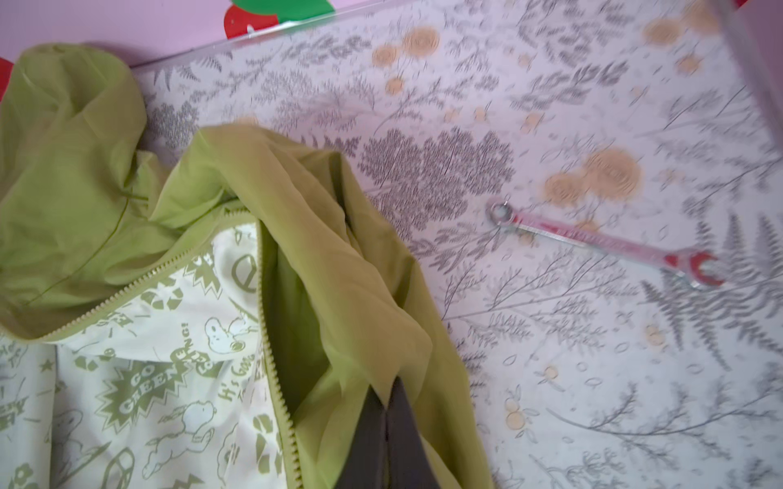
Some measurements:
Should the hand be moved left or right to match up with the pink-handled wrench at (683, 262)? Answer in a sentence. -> With respect to the fingers, the pink-handled wrench at (683, 262) is located on the right.
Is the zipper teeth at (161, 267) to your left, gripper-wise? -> yes
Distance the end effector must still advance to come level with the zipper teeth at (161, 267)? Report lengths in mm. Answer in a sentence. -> In the pointing direction, the distance still to close between the jaws and the zipper teeth at (161, 267) is 115 mm.
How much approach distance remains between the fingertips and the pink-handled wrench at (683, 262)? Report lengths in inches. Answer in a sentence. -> Only counting the approach direction, the pink-handled wrench at (683, 262) is forward of the fingertip plane by 4.5 in.
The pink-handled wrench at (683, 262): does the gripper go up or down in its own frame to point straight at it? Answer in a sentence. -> In the gripper's own frame, pointing straight at the pink-handled wrench at (683, 262) requires the gripper to move down.
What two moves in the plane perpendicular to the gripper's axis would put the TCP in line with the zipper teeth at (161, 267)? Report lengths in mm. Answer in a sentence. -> In the gripper's frame, pointing the fingers straight at the zipper teeth at (161, 267) calls for a shift of 166 mm to the left and 23 mm down.
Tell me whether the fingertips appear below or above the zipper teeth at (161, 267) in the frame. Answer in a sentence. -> The fingertips appear below the zipper teeth at (161, 267) in the frame.
